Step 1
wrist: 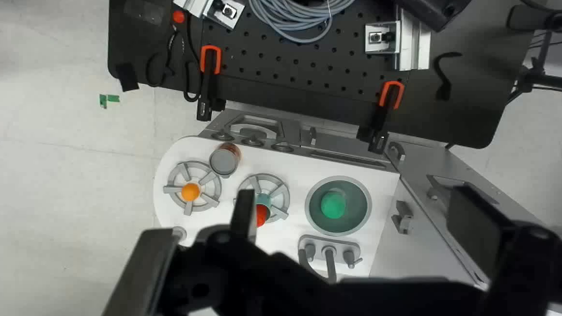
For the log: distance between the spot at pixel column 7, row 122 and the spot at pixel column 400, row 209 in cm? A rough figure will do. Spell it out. One hundred fifty-six centimetres
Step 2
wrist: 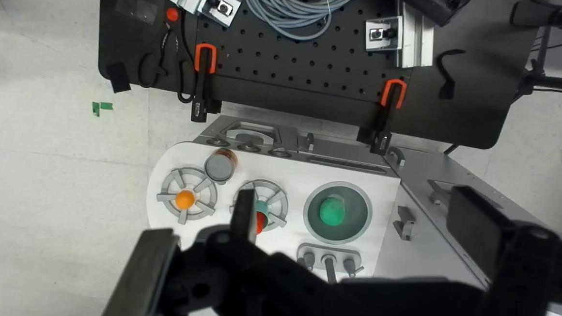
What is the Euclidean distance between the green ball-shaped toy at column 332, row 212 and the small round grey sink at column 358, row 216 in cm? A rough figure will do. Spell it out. Six centimetres
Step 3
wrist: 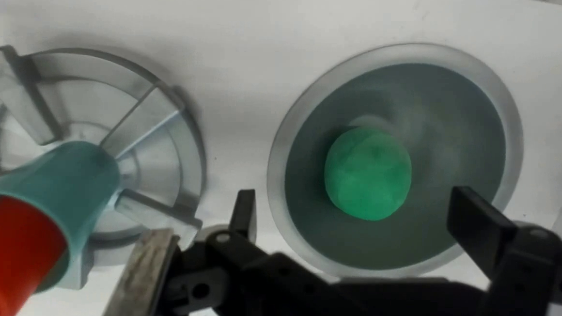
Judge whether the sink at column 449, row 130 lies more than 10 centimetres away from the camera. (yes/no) Yes
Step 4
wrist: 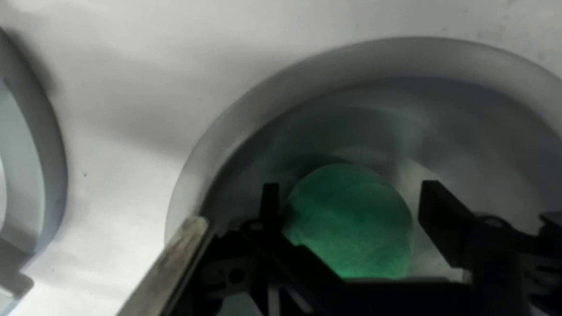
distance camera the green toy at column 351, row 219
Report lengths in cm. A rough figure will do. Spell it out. Thirteen centimetres
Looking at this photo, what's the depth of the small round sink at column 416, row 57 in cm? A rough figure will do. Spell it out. Twelve centimetres
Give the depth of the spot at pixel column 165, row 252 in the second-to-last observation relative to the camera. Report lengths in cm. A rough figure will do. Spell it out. Eleven centimetres
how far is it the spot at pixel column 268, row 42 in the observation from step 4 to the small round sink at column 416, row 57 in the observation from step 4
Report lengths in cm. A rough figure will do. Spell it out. Five centimetres
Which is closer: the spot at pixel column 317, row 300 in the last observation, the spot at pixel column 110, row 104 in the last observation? The spot at pixel column 317, row 300 in the last observation
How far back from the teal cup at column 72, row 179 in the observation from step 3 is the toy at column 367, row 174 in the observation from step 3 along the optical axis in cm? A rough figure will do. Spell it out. Three centimetres
